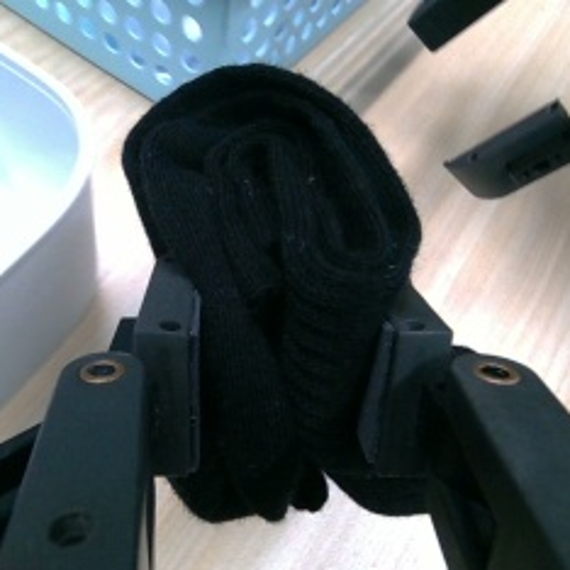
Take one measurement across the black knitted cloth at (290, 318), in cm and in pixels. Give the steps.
Physical size ≈ 8.3 cm
Edges: (251, 68), (320, 506)
Apparent size = √((320 - 251)² + (506 - 68)²) = 443 px
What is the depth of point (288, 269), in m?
0.083
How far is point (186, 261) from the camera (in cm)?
9.1
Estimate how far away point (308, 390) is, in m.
0.086
